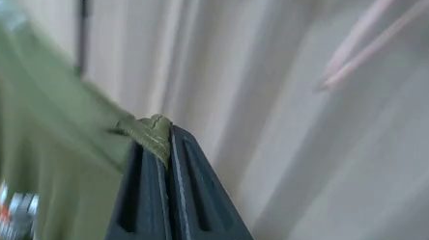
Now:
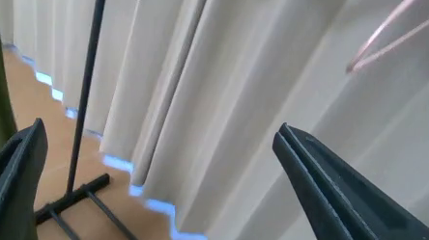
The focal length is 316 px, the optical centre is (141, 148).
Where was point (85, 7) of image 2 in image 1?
[72, 24]
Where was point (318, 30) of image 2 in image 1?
[303, 26]
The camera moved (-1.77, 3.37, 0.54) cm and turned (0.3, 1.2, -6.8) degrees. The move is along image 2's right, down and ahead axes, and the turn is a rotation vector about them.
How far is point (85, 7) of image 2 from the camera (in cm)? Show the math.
In image 1: (72, 24)
Lens distortion: small
With the camera's turn undone = (72, 24) rotated by (-0.3, -1.2, 6.8) degrees = (80, 18)
Parallax in y = 18 - 7 = 11 px
Pixels from centre = 18 - 148 = -130 px
Depth = (focal length · move down - pixels from centre · move ahead) / parallax = (316 · 3.37 - (-130) · 0.54) / 11 = (1064.92 - (-70.2)) / 11 = 1135.12 / 11 = 103.2 cm
